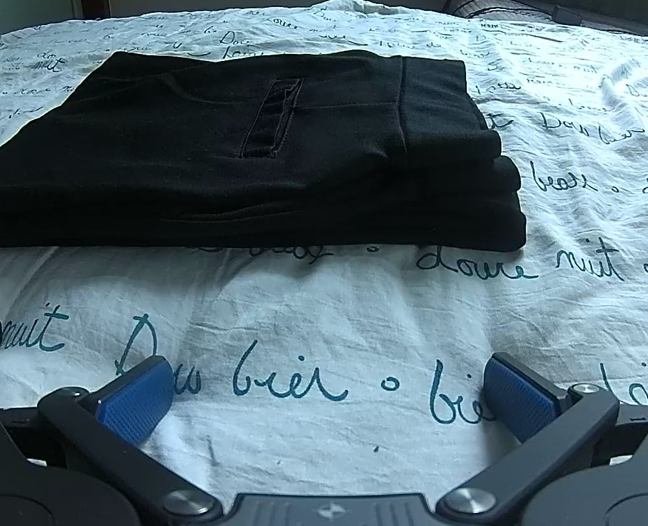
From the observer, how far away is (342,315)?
0.164m

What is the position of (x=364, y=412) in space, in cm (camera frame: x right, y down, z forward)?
(1.1, 4.4, 13.5)

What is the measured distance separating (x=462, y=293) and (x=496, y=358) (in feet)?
0.140

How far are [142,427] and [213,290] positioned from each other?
7.1cm

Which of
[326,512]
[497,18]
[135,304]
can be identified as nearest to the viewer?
[326,512]

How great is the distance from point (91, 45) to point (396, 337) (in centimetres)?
54.9

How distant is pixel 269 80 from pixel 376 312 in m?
0.181

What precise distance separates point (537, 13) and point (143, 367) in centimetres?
119.6

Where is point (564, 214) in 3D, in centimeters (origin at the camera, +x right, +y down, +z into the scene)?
(11.3, -2.2, 20.6)

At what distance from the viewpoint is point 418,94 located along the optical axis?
0.812ft

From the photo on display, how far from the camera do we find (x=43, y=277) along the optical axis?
0.589ft

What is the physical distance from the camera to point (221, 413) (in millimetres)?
135

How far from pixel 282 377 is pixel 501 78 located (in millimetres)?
321

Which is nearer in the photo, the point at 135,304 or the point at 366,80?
the point at 135,304

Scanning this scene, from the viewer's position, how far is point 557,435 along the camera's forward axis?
69 millimetres

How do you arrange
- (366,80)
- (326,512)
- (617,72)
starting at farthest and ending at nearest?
(617,72), (366,80), (326,512)

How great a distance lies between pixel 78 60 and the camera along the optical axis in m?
0.435

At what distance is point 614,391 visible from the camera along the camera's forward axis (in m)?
0.131

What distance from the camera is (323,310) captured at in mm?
166

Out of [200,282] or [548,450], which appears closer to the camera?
[548,450]

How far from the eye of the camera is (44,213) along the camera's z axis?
18.9cm

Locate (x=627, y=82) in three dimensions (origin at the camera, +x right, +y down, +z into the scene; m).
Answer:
(0.310, -0.184, 0.395)

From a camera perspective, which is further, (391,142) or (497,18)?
(497,18)
